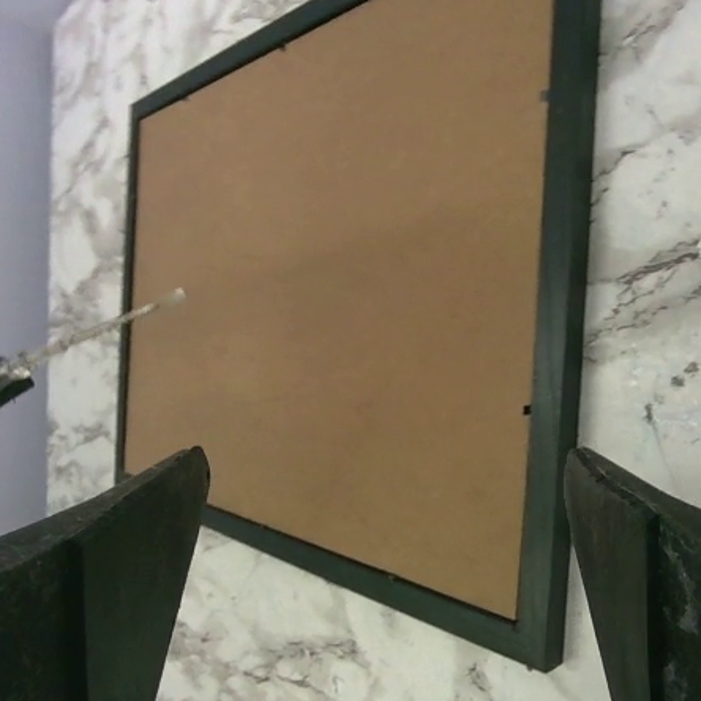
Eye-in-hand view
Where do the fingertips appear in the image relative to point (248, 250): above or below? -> The fingertips appear below point (248, 250) in the image.
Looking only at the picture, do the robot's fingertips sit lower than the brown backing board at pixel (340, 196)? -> Yes.
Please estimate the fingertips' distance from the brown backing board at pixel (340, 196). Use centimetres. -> The brown backing board at pixel (340, 196) is 24 centimetres away.
